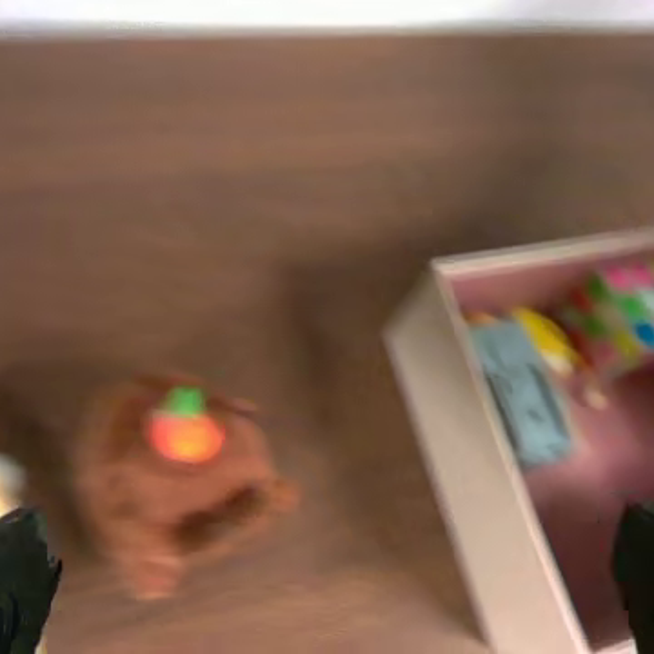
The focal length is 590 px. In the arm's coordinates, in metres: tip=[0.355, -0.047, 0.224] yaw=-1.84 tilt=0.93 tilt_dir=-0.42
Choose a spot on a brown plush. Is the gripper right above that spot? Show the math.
Brown plush: at (169, 511)
Going straight down, the gripper lands at: (242, 591)
Error right in the image: about -0.036 m
Error up in the image: about 0.023 m
Image right, in the arm's axes = (cos(yaw), sin(yaw)) = (cos(-1.84), sin(-1.84)) = (-0.266, -0.964)
Image up, in the arm's axes = (-sin(yaw), cos(yaw)) = (0.964, -0.266)
Move = error right * image right + error up * image up = -0.036 * (-0.266, -0.964) + 0.023 * (0.964, -0.266) = (0.032, 0.029) m
Target = tip + move = (0.355, -0.047) + (0.032, 0.029) = (0.387, -0.018) m
Length of the move = sqrt(0.032^2 + 0.029^2) = 0.043 m
Lined up (within 0.02 m)? 0.043 >= 0.02, so no
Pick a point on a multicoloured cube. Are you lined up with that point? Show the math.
Multicoloured cube: at (631, 318)
Going straight down, the gripper lands at: (242, 591)
Error right in the image: about 0.217 m
Error up in the image: about 0.152 m
Image right, in the arm's axes = (cos(yaw), sin(yaw)) = (cos(-1.84), sin(-1.84)) = (-0.266, -0.964)
Image up, in the arm's axes = (-sin(yaw), cos(yaw)) = (0.964, -0.266)
Move = error right * image right + error up * image up = 0.217 * (-0.266, -0.964) + 0.152 * (0.964, -0.266) = (0.089, -0.250) m
Target = tip + move = (0.355, -0.047) + (0.089, -0.250) = (0.444, -0.297) m
Length of the move = sqrt(0.089^2 + (-0.250)^2) = 0.265 m
Lined up (within 0.02 m)? 0.265 >= 0.02, so no
